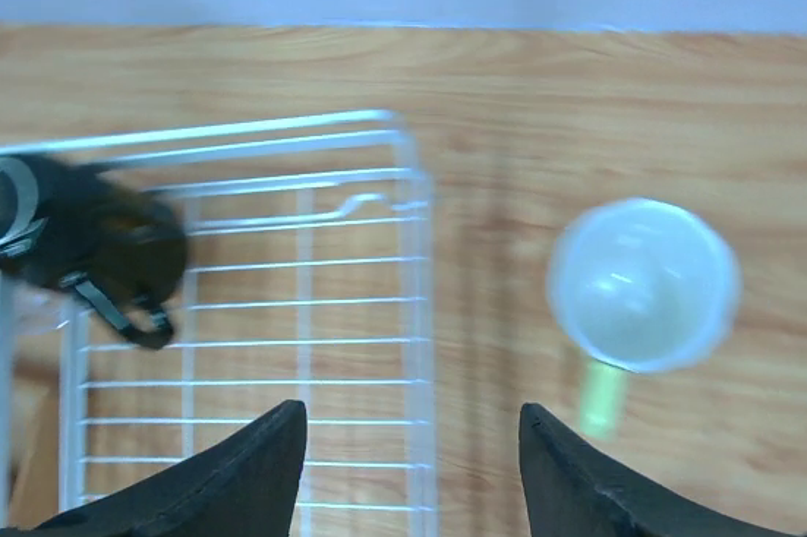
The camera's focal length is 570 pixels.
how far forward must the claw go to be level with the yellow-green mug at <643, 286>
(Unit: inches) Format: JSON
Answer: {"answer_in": 4.7}
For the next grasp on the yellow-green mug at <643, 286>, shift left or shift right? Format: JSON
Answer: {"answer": "right"}
